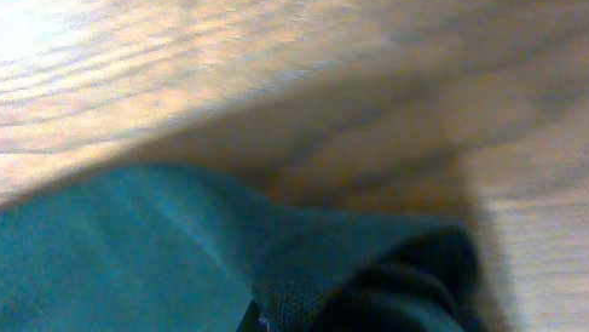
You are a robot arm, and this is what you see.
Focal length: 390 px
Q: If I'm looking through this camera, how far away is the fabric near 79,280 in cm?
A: 18.4 centimetres
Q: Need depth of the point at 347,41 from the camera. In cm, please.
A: 14.8 centimetres
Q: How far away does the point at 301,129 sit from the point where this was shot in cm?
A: 15.6 centimetres
